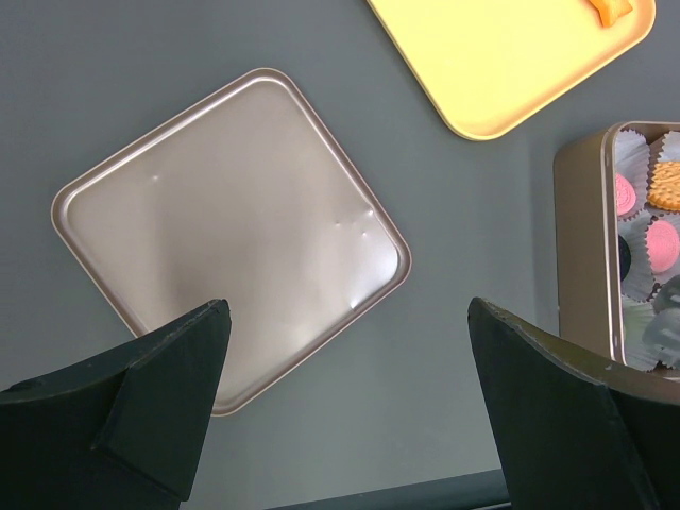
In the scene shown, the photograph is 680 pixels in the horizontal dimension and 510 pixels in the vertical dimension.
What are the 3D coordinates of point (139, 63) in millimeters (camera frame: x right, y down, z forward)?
(-144, -135, 287)

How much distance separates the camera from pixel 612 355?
0.941 ft

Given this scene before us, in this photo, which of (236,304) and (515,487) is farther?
(236,304)

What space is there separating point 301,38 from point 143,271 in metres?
0.204

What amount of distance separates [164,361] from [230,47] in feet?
0.884

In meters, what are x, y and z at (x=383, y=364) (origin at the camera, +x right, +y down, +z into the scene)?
(0.028, 0.082, 0.311)

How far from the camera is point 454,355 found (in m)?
0.321

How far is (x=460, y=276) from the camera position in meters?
0.324

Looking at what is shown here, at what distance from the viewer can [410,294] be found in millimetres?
316

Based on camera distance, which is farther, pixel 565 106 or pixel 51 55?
pixel 565 106

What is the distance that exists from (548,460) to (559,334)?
11.12 inches

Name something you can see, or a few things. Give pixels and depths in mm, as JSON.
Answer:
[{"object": "tan square lid", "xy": [228, 234], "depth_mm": 294}]

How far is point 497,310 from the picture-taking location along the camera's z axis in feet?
0.410

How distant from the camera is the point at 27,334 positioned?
27.0cm

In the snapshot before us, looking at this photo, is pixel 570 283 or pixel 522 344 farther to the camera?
pixel 570 283

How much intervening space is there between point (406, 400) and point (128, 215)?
241mm

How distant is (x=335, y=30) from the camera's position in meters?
0.312

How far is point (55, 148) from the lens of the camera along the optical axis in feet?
0.907
